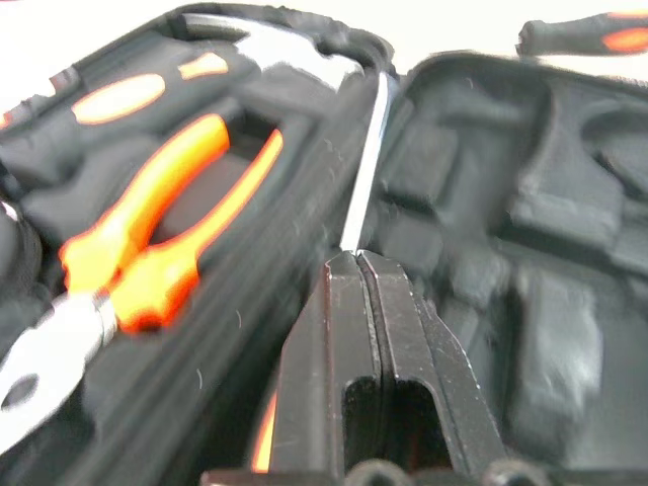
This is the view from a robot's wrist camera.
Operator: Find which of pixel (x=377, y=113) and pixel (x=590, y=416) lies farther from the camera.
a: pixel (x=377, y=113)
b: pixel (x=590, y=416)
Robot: a
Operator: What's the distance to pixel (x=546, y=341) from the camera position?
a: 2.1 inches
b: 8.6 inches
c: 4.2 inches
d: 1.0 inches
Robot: c
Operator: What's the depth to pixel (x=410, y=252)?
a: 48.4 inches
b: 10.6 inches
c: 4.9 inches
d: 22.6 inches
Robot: c
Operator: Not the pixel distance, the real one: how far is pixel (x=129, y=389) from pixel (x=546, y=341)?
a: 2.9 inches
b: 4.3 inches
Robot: b
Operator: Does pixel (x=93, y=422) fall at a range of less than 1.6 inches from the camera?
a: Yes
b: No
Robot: b
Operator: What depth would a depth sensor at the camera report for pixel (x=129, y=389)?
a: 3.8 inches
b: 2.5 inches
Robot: a
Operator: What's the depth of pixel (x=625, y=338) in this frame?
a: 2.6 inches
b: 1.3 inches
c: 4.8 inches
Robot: c
